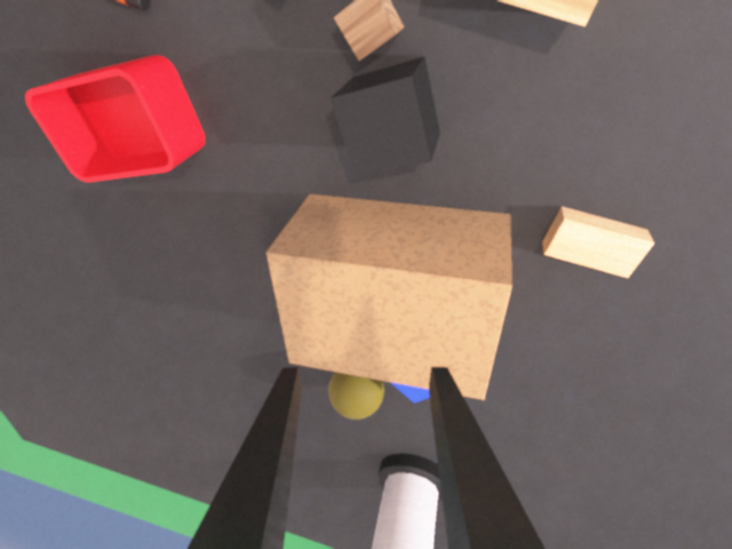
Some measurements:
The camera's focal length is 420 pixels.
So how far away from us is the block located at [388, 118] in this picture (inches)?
I'd estimate 9.3 inches.

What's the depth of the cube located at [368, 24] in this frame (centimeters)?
Close to 23.1 centimeters.

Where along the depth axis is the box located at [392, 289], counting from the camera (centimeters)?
Close to 26.6 centimeters.

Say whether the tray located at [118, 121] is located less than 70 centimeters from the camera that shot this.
Yes.

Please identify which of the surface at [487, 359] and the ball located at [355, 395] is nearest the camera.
The surface at [487, 359] is closer to the camera.

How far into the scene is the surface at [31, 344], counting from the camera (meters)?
Roughly 0.611 meters.

